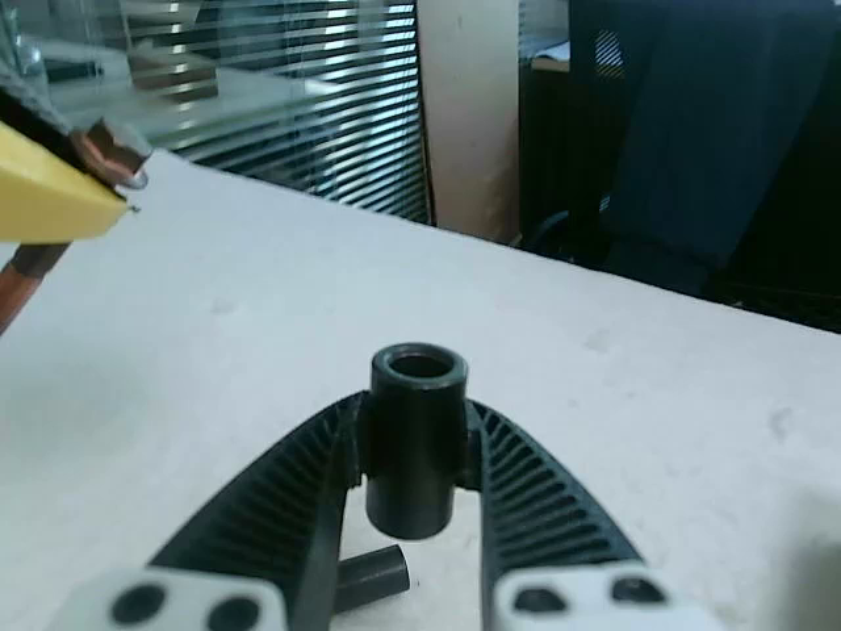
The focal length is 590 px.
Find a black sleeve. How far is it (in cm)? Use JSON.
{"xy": [419, 454], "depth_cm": 11.8}
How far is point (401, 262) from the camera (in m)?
0.49
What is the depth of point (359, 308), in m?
0.42
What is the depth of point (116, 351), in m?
0.37
